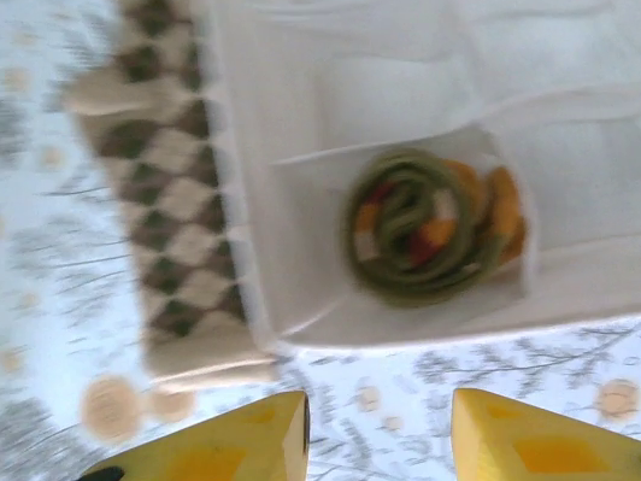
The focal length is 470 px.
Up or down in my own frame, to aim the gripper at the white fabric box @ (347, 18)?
up
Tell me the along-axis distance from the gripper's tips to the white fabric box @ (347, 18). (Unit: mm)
217 millimeters
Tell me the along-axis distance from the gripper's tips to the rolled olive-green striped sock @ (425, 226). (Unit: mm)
74 millimeters
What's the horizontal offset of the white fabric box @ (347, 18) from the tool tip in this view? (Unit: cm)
left 1.5 centimeters
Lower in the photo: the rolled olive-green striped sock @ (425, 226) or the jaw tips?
the jaw tips
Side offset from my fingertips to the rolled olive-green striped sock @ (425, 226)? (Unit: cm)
right 1.6 centimeters
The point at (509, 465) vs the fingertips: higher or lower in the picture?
lower
